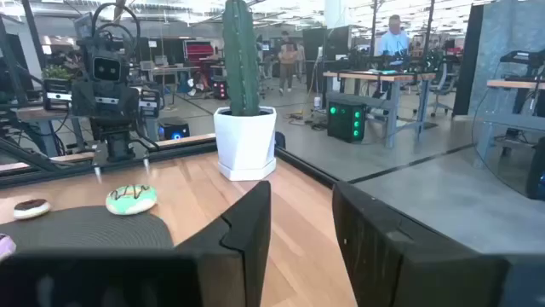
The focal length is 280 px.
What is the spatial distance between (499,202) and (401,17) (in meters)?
2.869

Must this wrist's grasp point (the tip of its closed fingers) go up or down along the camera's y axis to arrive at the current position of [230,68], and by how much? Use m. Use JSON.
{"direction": "up", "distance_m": 0.194}

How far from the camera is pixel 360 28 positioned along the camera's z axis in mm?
4063

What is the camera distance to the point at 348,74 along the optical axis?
3.218m

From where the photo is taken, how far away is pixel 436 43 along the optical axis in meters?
3.931

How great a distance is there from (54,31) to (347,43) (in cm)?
361.7

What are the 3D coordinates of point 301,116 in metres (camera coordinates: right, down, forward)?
(0.466, -0.609, 4.541)

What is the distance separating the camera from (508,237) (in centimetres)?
172.6

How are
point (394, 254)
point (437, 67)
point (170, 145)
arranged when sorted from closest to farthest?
point (394, 254), point (170, 145), point (437, 67)

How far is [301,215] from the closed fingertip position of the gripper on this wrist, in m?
0.363

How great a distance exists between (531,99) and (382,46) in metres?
1.739

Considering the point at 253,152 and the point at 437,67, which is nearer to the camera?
the point at 253,152

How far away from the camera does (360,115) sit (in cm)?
348.4

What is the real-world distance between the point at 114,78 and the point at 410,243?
585mm

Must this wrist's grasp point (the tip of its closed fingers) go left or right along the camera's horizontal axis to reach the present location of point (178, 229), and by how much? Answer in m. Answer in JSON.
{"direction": "left", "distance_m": 0.156}

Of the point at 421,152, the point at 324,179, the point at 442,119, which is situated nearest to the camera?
the point at 324,179

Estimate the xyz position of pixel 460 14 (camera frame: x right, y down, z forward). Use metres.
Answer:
(2.599, -1.929, 3.789)

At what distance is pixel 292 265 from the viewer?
349 millimetres

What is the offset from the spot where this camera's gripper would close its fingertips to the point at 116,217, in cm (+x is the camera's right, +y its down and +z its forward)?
(-27.3, 8.9, 35.3)

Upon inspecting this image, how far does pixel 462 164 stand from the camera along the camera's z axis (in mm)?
2852

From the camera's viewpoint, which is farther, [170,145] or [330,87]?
[330,87]

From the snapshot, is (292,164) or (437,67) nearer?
(292,164)

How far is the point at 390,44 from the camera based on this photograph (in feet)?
12.010

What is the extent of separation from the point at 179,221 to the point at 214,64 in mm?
4629

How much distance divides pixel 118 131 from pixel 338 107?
3252 millimetres

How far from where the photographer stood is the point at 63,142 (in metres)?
1.861

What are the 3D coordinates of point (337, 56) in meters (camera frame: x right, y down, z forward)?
(0.885, -1.316, 3.757)
